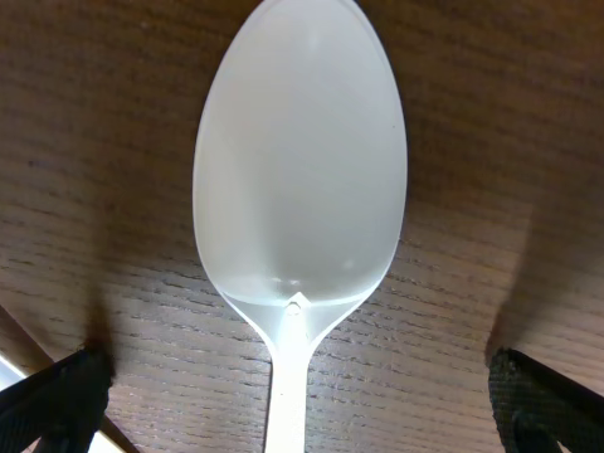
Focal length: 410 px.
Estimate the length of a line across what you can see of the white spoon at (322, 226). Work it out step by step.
Physical size ≈ 3.8 cm
Opposite edges: (195, 226), (400, 226)
Apparent size = 400 - 195 = 205 px
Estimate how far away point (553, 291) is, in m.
0.09
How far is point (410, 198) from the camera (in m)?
0.07
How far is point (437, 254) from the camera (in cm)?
8.2
